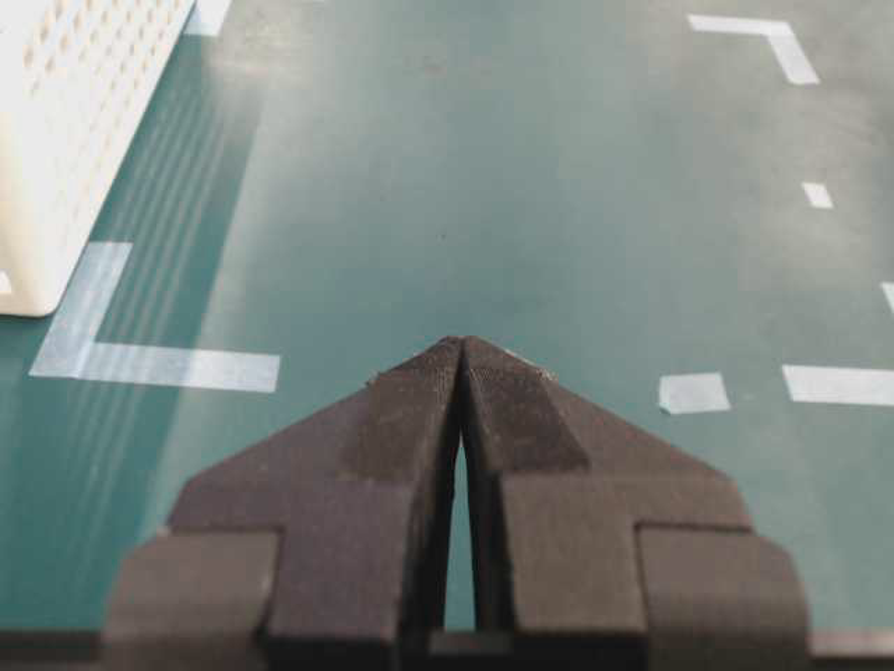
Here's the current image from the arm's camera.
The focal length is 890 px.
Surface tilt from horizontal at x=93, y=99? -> 86 deg
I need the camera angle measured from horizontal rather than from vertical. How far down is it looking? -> 47 deg
